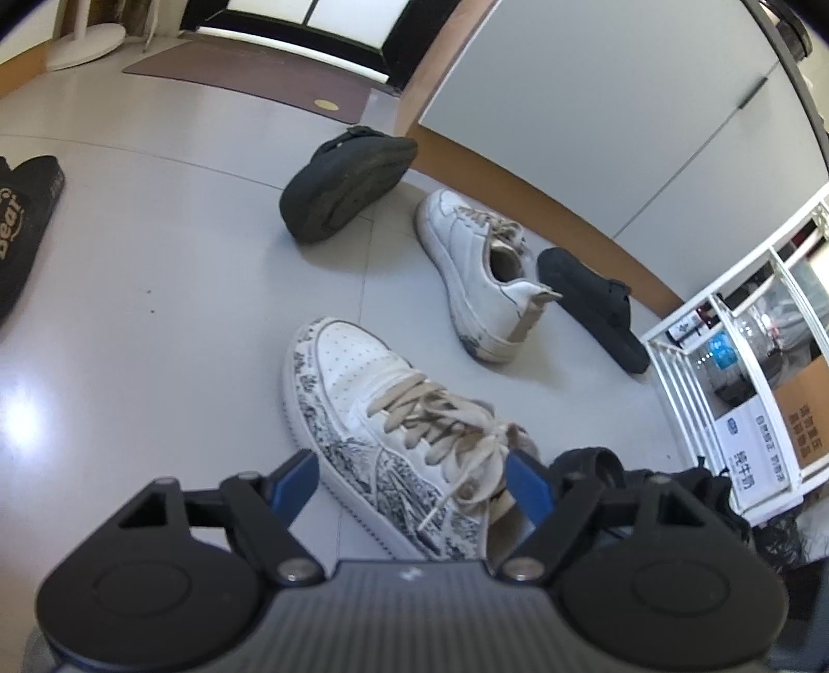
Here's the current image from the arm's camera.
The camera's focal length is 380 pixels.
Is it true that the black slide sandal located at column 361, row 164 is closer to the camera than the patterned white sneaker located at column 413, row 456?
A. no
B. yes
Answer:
A
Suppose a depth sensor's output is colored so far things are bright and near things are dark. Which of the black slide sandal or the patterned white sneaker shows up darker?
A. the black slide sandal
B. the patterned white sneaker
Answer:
B
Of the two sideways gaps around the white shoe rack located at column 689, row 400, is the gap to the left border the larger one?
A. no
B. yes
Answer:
B
